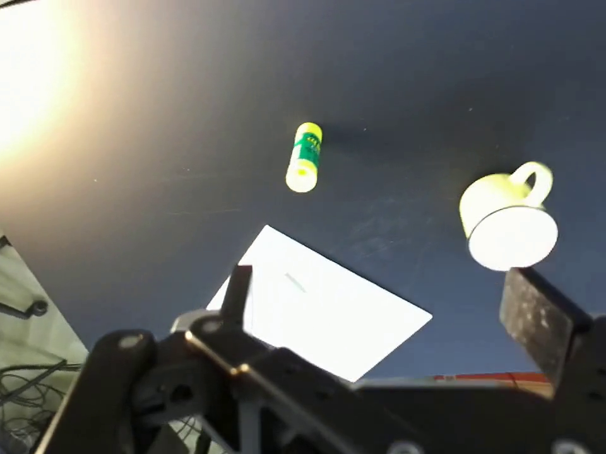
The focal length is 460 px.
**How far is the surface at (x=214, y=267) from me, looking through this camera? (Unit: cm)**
Somewhere near 72.0 cm.

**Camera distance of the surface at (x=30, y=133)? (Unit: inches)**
I'd say 24.1 in.

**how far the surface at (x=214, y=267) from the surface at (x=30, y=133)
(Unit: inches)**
Straight line: 12.3 in.

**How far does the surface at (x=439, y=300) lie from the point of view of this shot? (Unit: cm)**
Approximately 71.5 cm.

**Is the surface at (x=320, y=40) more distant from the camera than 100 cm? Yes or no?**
No

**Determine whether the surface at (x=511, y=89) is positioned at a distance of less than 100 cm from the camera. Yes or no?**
Yes

